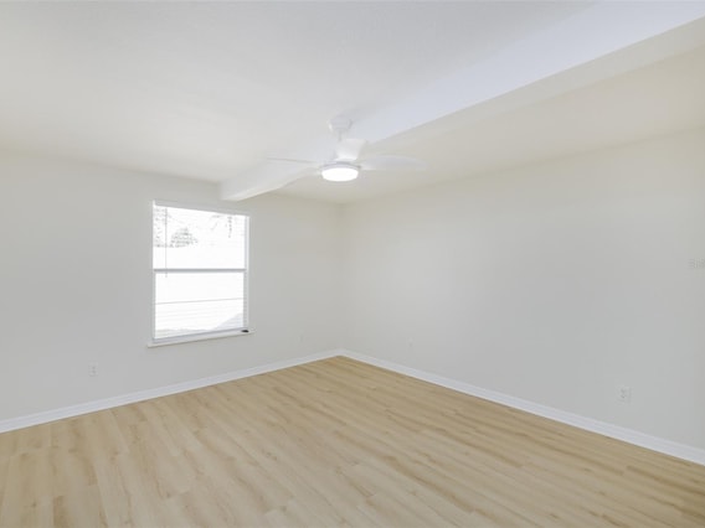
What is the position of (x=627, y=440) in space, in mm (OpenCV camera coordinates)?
(2370, 1530, 3143)

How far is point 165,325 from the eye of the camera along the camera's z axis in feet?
13.5

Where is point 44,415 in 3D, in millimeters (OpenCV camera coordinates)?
(-3004, 1479, 3262)

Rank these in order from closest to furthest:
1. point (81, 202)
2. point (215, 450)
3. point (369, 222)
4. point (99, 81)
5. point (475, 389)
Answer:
point (99, 81) < point (215, 450) < point (81, 202) < point (475, 389) < point (369, 222)

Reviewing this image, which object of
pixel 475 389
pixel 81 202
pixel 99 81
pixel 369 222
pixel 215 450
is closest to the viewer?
pixel 99 81

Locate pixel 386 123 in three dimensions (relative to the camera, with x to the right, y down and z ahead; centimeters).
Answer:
(23, -96, 240)

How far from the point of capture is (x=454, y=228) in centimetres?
448

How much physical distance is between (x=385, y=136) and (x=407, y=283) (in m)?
2.91

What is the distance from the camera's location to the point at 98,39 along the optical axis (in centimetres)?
166

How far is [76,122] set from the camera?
2.57 meters

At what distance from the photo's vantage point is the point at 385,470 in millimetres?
2616

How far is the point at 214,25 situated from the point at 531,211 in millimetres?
3414

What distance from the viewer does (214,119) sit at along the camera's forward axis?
8.41 ft

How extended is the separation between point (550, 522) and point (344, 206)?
4840 mm

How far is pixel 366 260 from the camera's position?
564 centimetres

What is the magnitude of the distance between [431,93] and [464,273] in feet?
8.65

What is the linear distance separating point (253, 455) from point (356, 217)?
3.92 metres

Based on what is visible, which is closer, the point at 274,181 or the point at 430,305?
the point at 274,181

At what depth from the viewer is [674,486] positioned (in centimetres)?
252

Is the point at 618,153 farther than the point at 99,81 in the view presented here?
Yes

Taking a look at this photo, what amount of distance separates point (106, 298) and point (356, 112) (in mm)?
3281

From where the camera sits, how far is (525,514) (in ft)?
7.17

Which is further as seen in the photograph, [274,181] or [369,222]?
[369,222]
